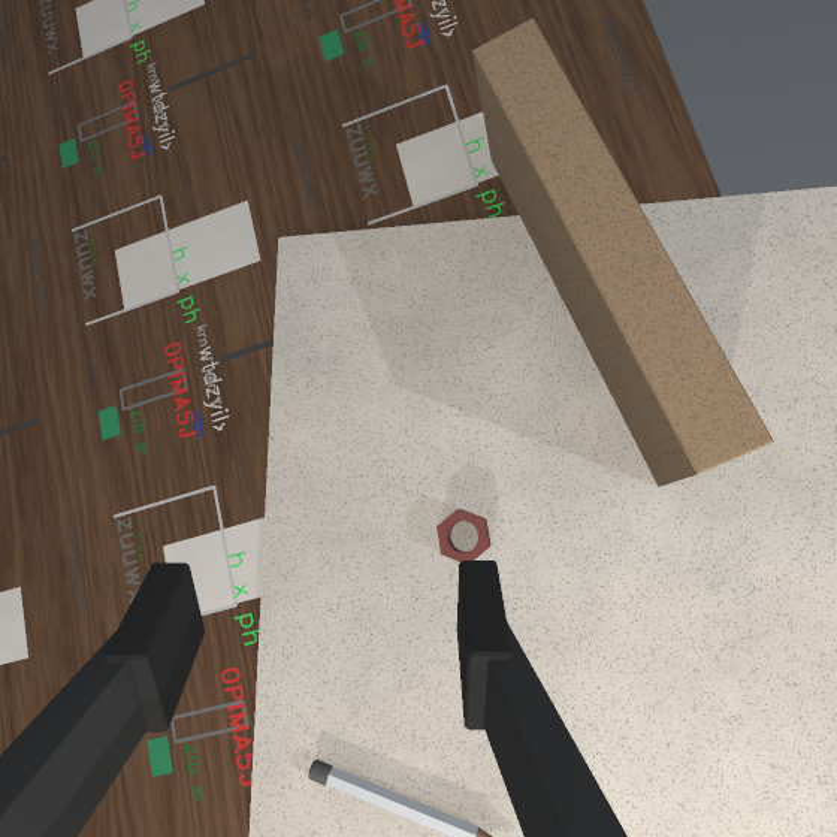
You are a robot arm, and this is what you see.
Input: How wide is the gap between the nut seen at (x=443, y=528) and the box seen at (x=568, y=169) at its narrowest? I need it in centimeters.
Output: 9
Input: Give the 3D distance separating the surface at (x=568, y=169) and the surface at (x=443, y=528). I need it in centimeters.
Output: 18
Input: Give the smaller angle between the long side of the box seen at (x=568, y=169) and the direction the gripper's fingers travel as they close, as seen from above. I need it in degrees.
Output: 67
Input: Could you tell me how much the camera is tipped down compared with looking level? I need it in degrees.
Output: 75
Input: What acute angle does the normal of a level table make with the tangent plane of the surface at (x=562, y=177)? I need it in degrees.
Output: 90
